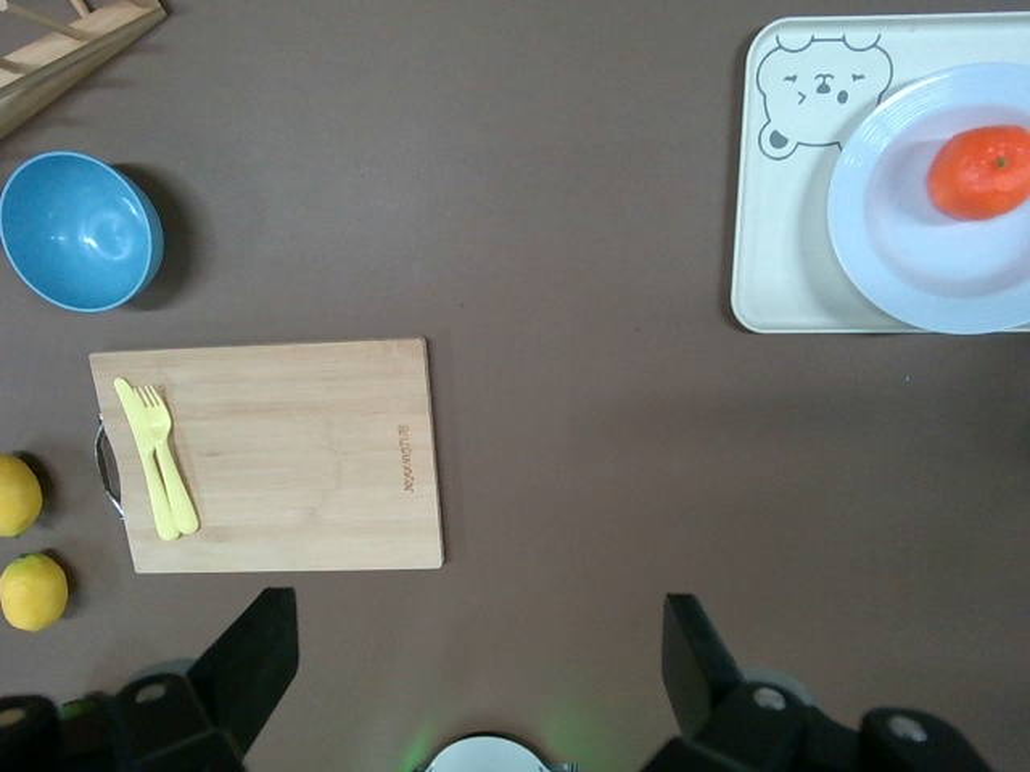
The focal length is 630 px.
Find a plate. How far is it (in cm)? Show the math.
Pixel: (945, 274)
Edges: (928, 78), (928, 328)
Size in the image = 328 - 78 = 250 px
Physical size ≈ 21.7 cm
Distance = focal length × physical size / size in the image = 630 × 21.7 / 250 = 54.7 cm
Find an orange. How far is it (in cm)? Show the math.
Pixel: (977, 180)
Edges: (978, 129), (978, 219)
Size in the image = 219 - 129 = 90 px
Physical size ≈ 7.2 cm
Distance = focal length × physical size / size in the image = 630 × 7.2 / 90 = 50.4 cm
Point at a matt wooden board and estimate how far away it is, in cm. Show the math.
Pixel: (301, 441)
Edges: (117, 466), (432, 453)
Size in the image = √((432 - 117)² + (466 - 453)²) = 315 px
Physical size ≈ 32.3 cm
Distance = focal length × physical size / size in the image = 630 × 32.3 / 315 = 64.6 cm
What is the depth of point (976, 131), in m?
0.505
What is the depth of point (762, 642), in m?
0.663
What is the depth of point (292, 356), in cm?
59.5
